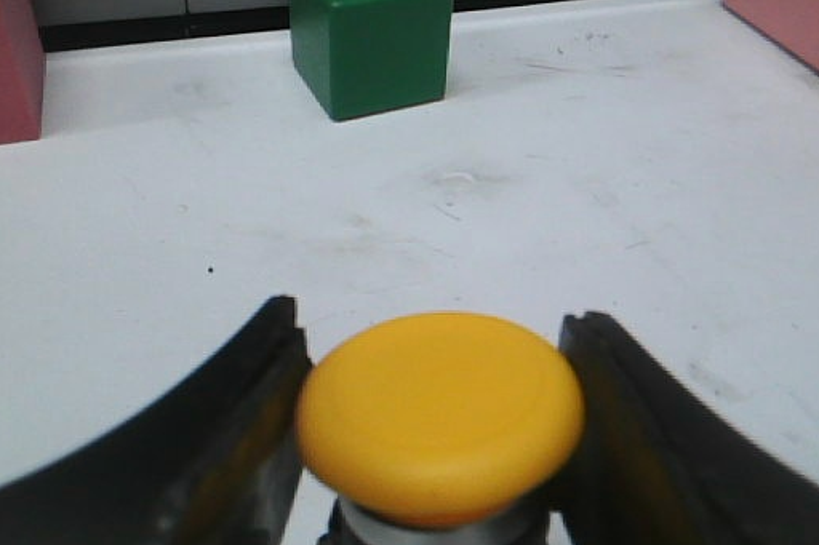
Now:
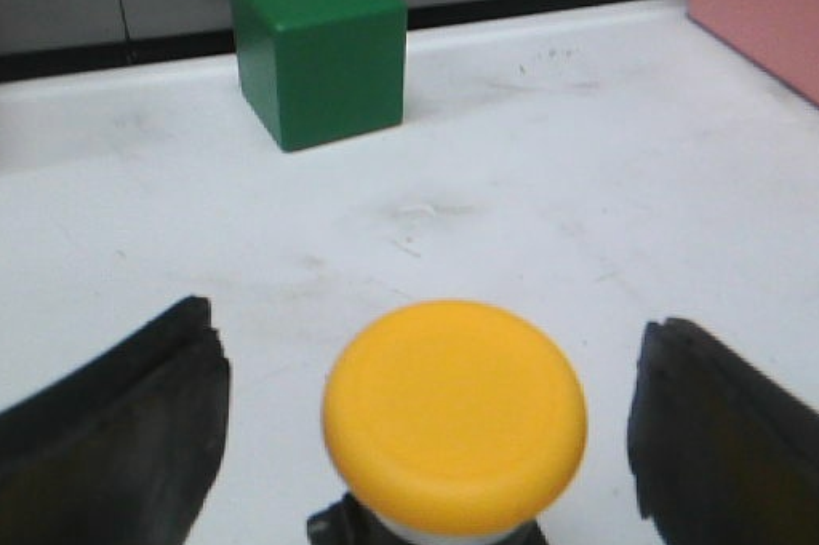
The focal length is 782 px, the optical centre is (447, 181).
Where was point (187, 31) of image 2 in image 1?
[244, 8]
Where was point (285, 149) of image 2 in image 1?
[334, 118]
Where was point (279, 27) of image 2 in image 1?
[334, 4]
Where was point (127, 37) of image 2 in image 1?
[186, 11]
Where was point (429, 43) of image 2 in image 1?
[473, 24]
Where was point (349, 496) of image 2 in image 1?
moved
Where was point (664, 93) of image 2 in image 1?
[697, 78]
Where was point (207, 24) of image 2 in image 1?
[262, 2]
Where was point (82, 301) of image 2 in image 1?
[150, 247]
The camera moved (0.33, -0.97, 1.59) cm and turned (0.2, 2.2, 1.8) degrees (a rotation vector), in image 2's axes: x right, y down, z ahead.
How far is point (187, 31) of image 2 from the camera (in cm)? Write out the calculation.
Match in image 1: (244, 8)
Lens distortion: small
Corrected for the turn = (244, 8) rotated by (-0.2, -2.2, -1.8) degrees = (206, 16)
Shift in x = 206 - 187 = 19 px
Pixels from centre = 206 - 447 = -241 px
Depth = (focal length * move right - pixels from centre * move ahead) / shift = (782 * 0.33 - (-241) * 1.59) / 19 = (258.06 - (-383.19)) / 19 = 641.25 / 19 = 33.8 cm
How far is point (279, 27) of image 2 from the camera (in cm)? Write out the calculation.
Match in image 1: (334, 4)
Lens distortion: small
Corrected for the turn = (334, 4) rotated by (-0.2, -2.2, -1.8) degrees = (298, 10)
Shift in x = 298 - 279 = 19 px
Pixels from centre = 298 - 447 = -149 px
Depth = (focal length * move right - pixels from centre * move ahead) / shift = (782 * 0.33 - (-149) * 1.59) / 19 = (258.06 - (-236.91)) / 19 = 494.97 / 19 = 26.1 cm
